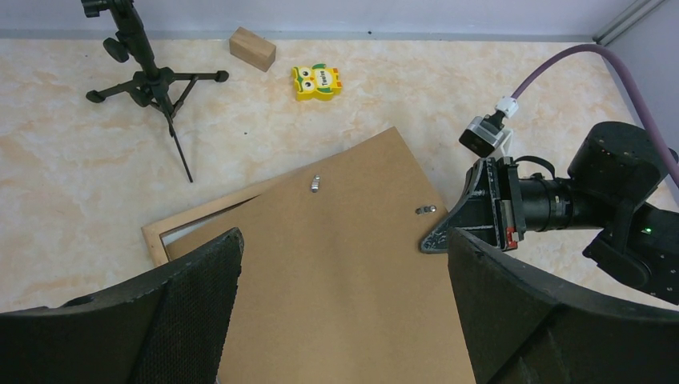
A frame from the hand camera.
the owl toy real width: 6.7 centimetres
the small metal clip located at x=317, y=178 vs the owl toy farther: the owl toy
